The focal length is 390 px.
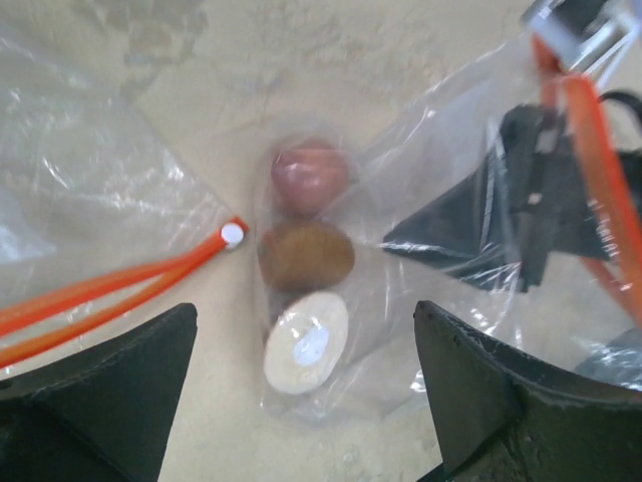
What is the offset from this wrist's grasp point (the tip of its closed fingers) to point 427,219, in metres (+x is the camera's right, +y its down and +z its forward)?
(0.072, -0.041, 0.098)

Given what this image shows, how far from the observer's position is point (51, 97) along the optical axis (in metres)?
0.251

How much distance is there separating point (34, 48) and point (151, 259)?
0.154 m

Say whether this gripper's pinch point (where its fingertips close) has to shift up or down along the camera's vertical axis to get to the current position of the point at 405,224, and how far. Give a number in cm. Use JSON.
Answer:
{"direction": "up", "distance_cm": 3.8}

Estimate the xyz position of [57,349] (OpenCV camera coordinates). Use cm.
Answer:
(-17.2, 6.8, 24.7)

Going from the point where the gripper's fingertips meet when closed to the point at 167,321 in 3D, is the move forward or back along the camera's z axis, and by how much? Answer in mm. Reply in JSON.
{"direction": "back", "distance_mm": 27}

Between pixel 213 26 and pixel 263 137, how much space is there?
8.9cm

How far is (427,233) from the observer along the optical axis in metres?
0.249

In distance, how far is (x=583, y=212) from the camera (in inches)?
7.43

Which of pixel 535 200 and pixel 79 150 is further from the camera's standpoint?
pixel 79 150

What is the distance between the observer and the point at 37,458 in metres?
0.066

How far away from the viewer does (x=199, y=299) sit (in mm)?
278

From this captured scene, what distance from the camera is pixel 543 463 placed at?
6.4cm

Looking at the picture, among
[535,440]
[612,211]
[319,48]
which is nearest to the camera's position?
[535,440]

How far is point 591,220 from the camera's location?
0.619 feet

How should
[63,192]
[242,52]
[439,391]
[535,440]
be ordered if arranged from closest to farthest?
[535,440] → [439,391] → [63,192] → [242,52]

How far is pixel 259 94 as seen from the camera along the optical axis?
0.985 ft

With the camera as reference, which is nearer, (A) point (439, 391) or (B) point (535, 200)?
(A) point (439, 391)

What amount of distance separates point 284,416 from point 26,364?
6.87 inches

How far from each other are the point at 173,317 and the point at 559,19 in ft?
0.690

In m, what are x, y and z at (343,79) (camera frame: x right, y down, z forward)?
(0.015, -0.137, 0.325)

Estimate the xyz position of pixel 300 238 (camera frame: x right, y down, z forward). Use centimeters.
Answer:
(-1.7, -0.4, 26.0)

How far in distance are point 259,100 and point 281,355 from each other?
0.624 ft

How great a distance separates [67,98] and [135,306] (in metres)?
0.144

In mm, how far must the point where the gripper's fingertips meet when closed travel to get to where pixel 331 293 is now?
126

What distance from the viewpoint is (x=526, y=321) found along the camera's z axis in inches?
15.14

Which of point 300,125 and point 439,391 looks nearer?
point 439,391
